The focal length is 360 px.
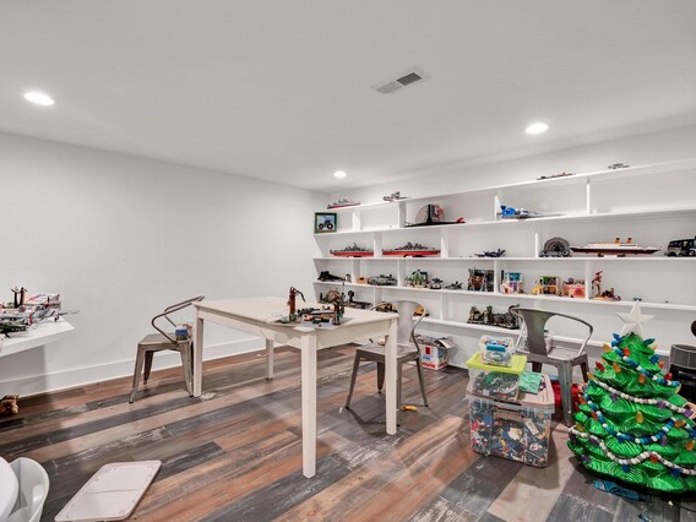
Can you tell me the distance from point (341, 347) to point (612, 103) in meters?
4.02

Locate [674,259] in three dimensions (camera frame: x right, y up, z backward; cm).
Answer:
(254, 2, -288)

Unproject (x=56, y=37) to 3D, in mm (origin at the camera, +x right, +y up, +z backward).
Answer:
(-1467, 1127, -1799)

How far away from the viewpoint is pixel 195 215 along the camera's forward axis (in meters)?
4.34

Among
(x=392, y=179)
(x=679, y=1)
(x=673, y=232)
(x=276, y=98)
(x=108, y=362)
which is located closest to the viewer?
(x=679, y=1)

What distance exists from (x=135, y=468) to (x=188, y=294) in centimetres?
244

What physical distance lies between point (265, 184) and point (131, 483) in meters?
3.84

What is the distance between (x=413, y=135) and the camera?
3.26 m

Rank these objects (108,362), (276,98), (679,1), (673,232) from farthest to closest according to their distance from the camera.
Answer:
(108,362) → (673,232) → (276,98) → (679,1)

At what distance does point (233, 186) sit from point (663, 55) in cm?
419

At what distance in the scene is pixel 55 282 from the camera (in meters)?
3.40

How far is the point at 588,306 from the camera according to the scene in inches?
137

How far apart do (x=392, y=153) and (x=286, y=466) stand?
117 inches

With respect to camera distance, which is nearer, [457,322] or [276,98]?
[276,98]

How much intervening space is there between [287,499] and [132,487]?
0.85m

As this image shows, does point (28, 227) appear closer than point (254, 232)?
Yes

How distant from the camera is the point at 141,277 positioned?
393cm

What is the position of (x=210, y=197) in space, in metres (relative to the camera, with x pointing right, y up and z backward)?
(-1.72, 0.79, -4.48)

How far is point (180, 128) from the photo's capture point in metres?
3.05

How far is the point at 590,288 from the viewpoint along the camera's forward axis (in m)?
3.37

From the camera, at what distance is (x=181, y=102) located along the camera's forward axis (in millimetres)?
2550

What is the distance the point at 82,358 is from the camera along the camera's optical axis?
3536 mm

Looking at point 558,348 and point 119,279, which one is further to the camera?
point 119,279
